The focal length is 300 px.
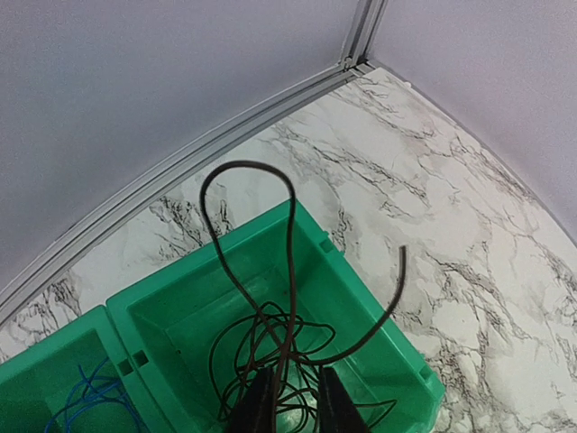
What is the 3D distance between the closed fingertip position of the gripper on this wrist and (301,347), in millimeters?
119

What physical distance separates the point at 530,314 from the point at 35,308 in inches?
18.73

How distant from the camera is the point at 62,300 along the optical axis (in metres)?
0.192

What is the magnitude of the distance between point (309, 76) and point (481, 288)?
1.150ft

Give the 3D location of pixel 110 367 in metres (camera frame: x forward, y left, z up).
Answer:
(0.165, 0.125, -0.099)

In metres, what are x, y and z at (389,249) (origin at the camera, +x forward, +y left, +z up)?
(0.259, -0.084, -0.024)

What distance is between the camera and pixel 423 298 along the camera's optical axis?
24.2 centimetres

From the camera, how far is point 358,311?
0.516 ft

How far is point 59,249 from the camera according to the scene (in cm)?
24.6

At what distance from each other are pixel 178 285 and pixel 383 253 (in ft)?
0.575

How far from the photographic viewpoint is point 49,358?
0.114 metres

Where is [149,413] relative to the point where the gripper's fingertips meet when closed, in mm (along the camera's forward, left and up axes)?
(17, 67, -34)

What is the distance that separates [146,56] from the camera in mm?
207

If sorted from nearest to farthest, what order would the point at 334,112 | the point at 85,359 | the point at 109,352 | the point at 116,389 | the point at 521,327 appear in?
the point at 109,352 < the point at 85,359 < the point at 116,389 < the point at 521,327 < the point at 334,112

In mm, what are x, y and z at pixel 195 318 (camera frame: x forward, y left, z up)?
(204, 71, -69)

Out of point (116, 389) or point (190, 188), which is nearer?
point (116, 389)

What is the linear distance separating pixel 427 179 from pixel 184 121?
0.269 meters

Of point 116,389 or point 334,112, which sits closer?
point 116,389

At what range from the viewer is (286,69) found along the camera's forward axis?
1.189 ft

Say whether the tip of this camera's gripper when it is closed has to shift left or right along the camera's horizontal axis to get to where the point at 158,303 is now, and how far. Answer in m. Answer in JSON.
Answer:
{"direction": "left", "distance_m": 0.075}

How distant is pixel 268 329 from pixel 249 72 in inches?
10.83

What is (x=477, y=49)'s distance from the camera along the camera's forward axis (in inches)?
11.75

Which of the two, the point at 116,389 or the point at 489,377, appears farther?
the point at 489,377

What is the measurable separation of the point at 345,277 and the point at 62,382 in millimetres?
203

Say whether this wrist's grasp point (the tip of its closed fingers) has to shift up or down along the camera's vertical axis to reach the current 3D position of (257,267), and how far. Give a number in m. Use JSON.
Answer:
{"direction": "up", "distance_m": 0.023}

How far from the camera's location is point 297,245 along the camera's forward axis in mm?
179

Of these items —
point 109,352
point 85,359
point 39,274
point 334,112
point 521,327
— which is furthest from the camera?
point 334,112
